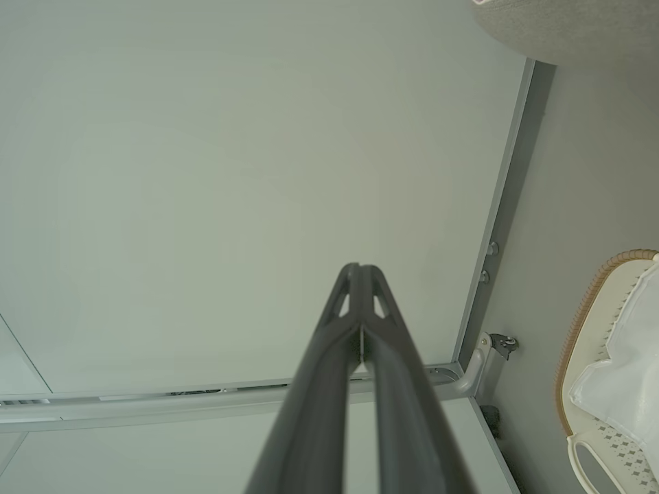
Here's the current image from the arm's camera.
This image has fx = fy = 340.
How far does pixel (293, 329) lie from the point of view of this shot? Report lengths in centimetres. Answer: Roughly 88.8 centimeters.
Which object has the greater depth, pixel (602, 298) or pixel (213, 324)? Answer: Pixel (213, 324) is the more distant one.
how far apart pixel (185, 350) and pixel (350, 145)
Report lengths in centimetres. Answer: Around 67.0 centimeters.
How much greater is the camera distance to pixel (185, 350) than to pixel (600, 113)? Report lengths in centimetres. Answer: Pixel (185, 350) is 37.4 centimeters farther back.
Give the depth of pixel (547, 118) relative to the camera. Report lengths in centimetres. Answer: About 65.1 centimeters.
